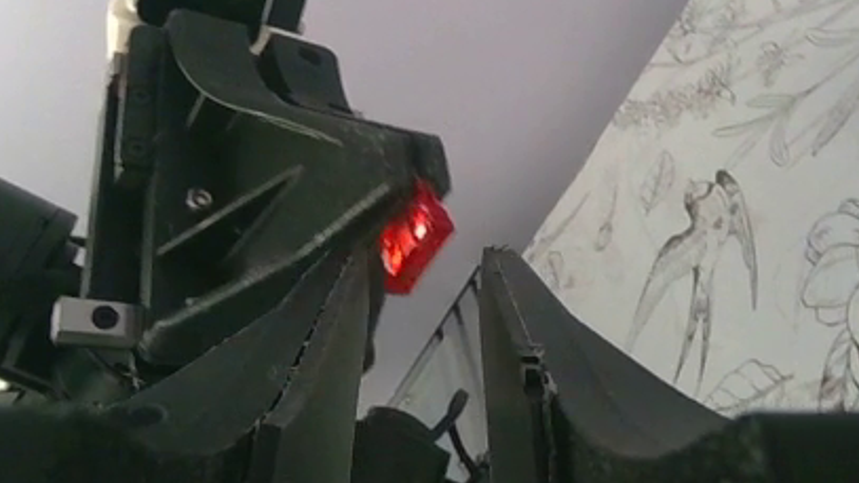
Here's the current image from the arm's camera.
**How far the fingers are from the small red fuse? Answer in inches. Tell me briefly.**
Estimated at 0.3 inches.

